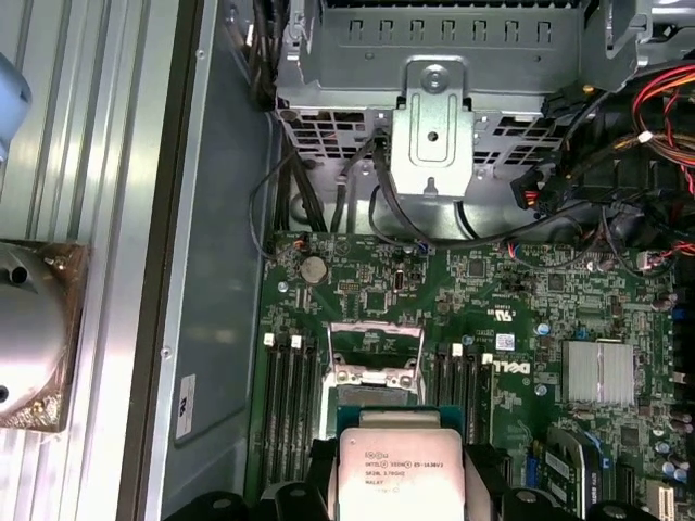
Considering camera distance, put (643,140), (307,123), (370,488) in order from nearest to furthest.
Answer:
(370,488) → (643,140) → (307,123)

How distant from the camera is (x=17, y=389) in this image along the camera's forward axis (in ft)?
1.084

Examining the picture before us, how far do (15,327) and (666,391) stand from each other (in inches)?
18.60

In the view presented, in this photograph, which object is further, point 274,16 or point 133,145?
point 133,145

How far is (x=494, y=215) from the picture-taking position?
0.338m

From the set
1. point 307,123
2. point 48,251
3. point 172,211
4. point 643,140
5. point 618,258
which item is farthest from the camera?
point 48,251

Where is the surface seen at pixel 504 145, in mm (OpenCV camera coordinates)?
(110, -84, 300)

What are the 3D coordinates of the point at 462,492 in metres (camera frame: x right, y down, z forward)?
(0.036, 0.072, 0.135)

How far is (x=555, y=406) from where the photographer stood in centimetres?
30.6

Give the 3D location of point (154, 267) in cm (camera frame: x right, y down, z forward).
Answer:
(-8.4, 0.1, 18.6)

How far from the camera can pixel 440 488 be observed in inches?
5.33

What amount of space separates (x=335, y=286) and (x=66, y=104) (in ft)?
0.976

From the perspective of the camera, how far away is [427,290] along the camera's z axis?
32.4 cm

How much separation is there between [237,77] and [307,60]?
4.6 centimetres

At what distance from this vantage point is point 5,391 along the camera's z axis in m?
0.328

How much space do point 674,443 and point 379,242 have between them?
0.823 feet

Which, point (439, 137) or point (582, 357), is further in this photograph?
point (582, 357)

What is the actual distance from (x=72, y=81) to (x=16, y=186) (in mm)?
106

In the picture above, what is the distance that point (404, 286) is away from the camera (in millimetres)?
325

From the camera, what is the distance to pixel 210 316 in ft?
0.782

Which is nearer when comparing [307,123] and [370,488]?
[370,488]

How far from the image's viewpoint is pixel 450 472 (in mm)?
137

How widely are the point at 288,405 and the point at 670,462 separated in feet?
0.893
